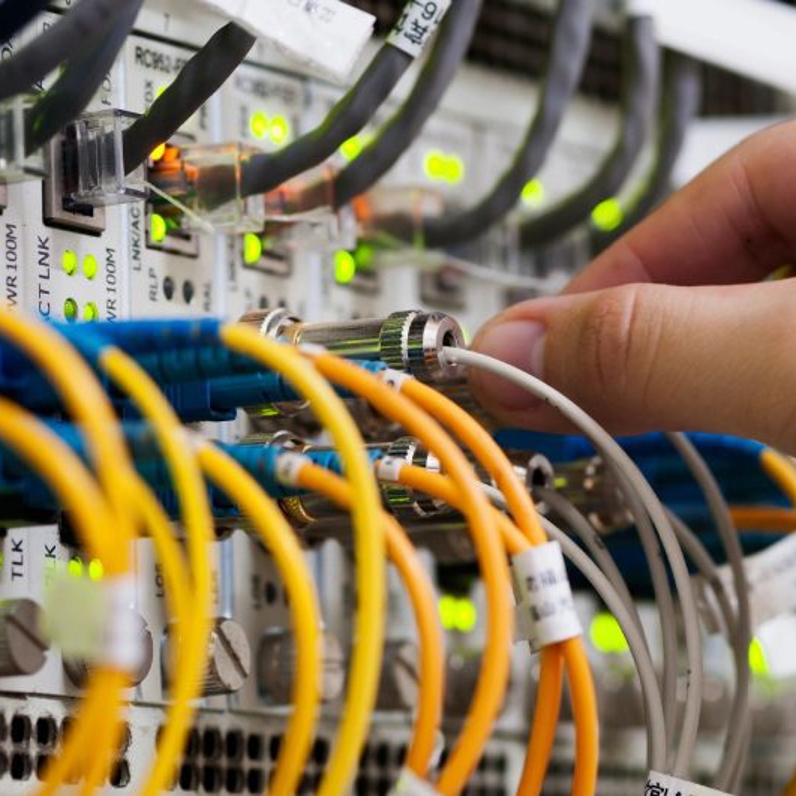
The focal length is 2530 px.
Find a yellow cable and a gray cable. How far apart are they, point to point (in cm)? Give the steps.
Yellow cable: at (418, 609), depth ≈ 35.6 cm
Gray cable: at (639, 507), depth ≈ 42.1 cm
Offset across the image ≈ 3.8 cm
Depth offset = 42.1 - 35.6 = 6.5 cm
Distance = sqrt(offset across the image^2 + depth offset^2) = sqrt(3.8^2 + 6.5^2) = 7.5 cm
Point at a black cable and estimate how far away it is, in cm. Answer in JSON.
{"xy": [618, 152], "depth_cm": 53.1}
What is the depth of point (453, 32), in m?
0.457
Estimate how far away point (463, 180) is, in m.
0.527
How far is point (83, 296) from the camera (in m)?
0.418
